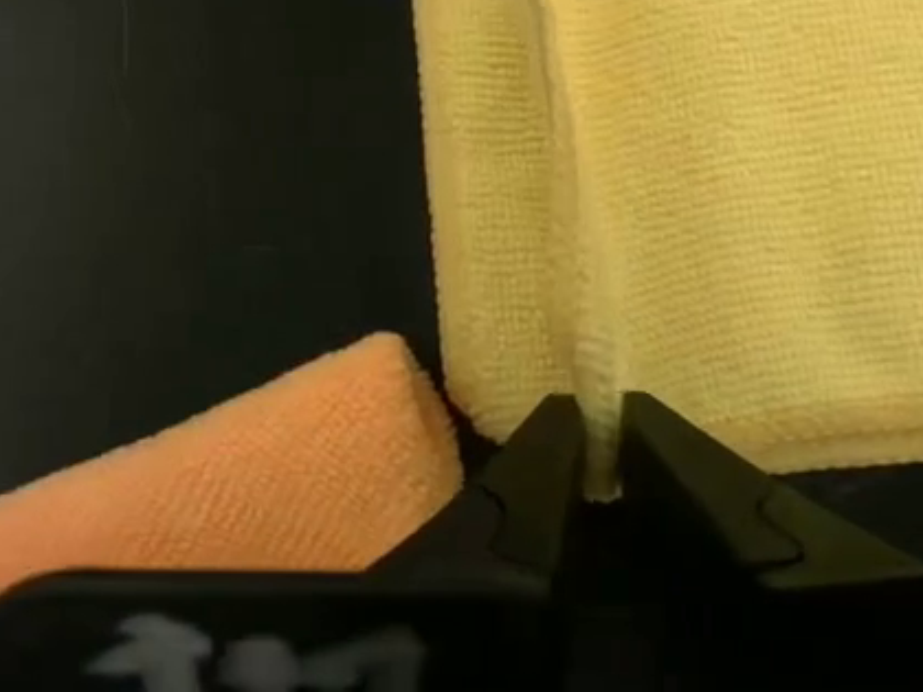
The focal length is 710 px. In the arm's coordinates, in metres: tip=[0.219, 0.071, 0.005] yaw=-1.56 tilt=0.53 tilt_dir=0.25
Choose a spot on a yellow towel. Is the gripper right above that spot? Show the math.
Yellow towel: at (827, 124)
Where the gripper would land: (597, 420)
Offset right in the image ≈ 0.040 m
Offset up in the image ≈ 0.051 m
Image right, in the arm's axes = (cos(yaw), sin(yaw)) = (cos(-1.56), sin(-1.56)) = (0.011, -1.000)
Image up, in the arm's axes = (-sin(yaw), cos(yaw)) = (1.000, 0.011)
Move = offset right × image right + offset up × image up = 0.040 × (0.011, -1.000) + 0.051 × (1.000, 0.011) = (0.051, -0.039) m
Target = tip + move = (0.219, 0.071) + (0.051, -0.039) = (0.270, 0.032) m
Distance to move = √(0.051² + (-0.039)²) = 0.064 m
Lined up (within 0.02 m)? 0.064 ≥ 0.02, so no
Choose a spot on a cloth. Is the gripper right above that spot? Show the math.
Cloth: at (295, 480)
Where the gripper would land: (597, 420)
Offset right in the image ≈ -0.045 m
Offset up in the image ≈ -0.010 m
Image right, in the arm's axes = (cos(yaw), sin(yaw)) = (cos(-1.56), sin(-1.56)) = (0.011, -1.000)
Image up, in the arm's axes = (-sin(yaw), cos(yaw)) = (1.000, 0.011)
Move = offset right × image right + offset up × image up = -0.045 × (0.011, -1.000) + (-0.010) × (1.000, 0.011) = (-0.010, 0.045) m
Target = tip + move = (0.219, 0.071) + (-0.010, 0.045) = (0.209, 0.116) m
Distance to move = √((-0.010)² + 0.045²) = 0.046 m
Lined up (within 0.02 m)? 0.046 ≥ 0.02, so no
